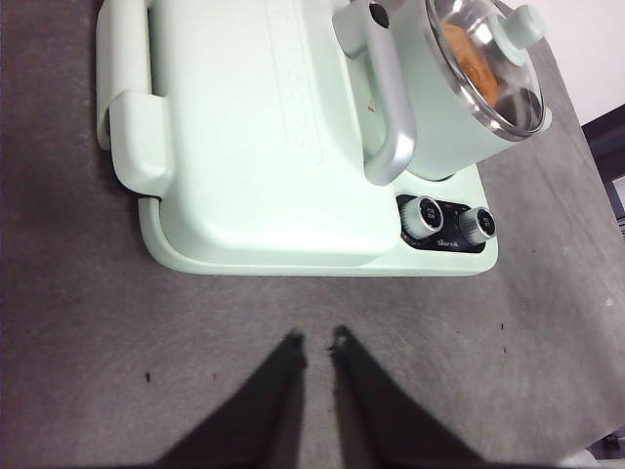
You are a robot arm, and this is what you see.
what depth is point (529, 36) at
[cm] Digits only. 35.1
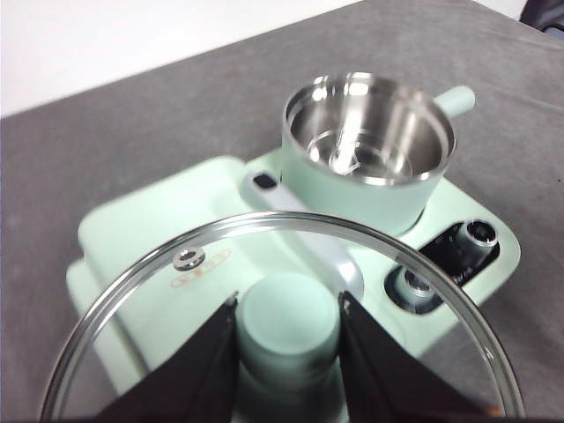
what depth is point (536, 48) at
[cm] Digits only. 76.2
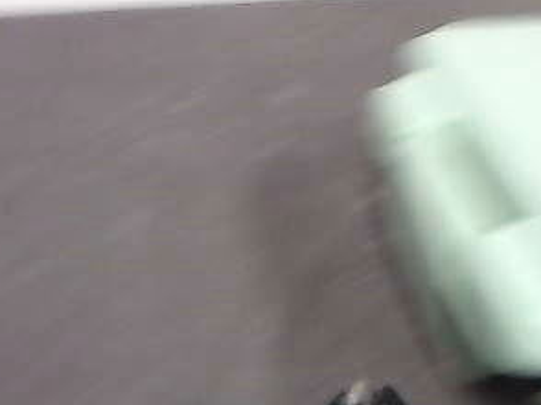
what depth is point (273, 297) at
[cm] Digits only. 37.0
